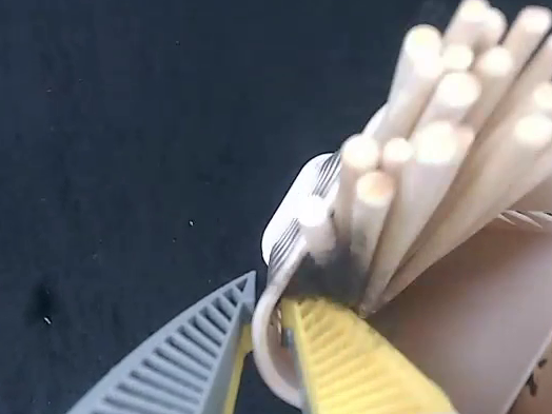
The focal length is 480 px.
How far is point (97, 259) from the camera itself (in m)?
0.26

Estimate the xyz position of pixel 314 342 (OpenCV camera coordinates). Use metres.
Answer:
(0.008, 0.029, 0.103)

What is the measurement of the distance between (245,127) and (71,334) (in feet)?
0.47

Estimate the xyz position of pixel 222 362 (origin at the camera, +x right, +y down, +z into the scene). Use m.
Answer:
(-0.011, 0.032, 0.099)

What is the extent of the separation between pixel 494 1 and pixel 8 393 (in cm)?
34.5

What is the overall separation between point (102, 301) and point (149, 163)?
77 millimetres

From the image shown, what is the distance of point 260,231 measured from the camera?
0.26 m

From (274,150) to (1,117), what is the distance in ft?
0.47

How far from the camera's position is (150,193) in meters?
0.26

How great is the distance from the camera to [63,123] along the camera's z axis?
25.7 cm

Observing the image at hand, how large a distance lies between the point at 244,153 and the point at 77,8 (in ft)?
0.38

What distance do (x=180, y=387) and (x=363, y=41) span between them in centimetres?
23.2

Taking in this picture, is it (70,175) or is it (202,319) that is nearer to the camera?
(202,319)

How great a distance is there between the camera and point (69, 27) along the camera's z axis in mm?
259

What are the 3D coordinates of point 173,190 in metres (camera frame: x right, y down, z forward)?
(-0.056, -0.009, 0.261)

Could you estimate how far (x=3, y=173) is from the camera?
255mm

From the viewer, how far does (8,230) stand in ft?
0.83

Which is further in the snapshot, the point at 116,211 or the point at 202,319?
the point at 116,211

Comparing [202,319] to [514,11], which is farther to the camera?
[514,11]

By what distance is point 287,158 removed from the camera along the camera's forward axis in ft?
0.87

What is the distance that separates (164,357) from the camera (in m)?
0.10
